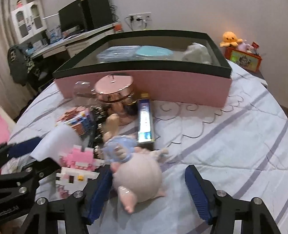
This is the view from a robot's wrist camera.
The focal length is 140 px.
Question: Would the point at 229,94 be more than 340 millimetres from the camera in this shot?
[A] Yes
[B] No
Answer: [B] No

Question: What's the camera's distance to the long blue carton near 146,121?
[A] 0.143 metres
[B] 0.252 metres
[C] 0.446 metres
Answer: [A] 0.143 metres

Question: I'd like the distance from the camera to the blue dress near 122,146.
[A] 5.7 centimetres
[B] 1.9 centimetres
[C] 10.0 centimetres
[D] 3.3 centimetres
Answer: [C] 10.0 centimetres

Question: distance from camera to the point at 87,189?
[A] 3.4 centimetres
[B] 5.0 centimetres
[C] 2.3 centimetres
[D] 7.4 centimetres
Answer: [D] 7.4 centimetres

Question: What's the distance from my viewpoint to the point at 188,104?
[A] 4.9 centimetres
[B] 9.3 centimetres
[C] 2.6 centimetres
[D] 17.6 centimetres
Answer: [D] 17.6 centimetres

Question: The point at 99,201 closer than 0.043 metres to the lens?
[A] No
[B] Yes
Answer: [A] No

